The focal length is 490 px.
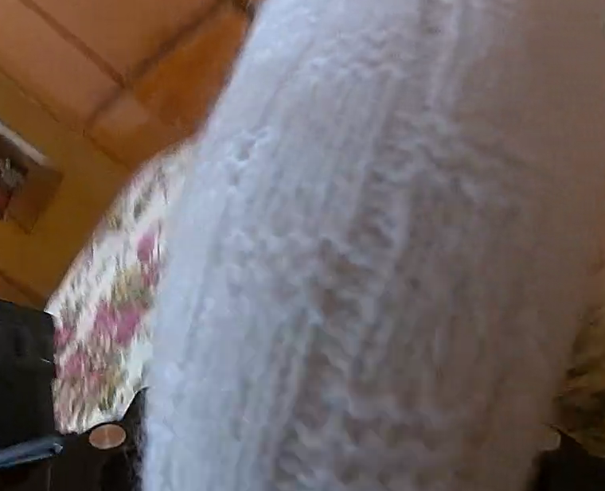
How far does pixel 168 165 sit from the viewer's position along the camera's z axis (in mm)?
747

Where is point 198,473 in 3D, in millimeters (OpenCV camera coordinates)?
(-16, 36, 70)

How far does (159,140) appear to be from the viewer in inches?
38.58

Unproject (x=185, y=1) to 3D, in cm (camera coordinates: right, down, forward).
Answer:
(-15.7, -32.2, 58.2)

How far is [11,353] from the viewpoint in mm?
220

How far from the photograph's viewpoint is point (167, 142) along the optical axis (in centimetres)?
98.0

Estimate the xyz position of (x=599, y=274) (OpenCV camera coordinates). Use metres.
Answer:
(0.133, 0.014, 0.192)

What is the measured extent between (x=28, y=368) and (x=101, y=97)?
824 mm

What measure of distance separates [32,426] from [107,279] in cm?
46.3

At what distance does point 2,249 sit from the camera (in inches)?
82.77

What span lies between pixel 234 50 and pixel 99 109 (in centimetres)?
48.1

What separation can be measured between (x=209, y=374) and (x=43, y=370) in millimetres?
223

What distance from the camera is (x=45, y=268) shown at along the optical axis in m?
2.22

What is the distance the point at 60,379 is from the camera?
60.5 cm

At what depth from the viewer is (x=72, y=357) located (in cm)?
61.0

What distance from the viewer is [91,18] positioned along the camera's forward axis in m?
0.69

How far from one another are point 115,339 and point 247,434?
1.710 ft
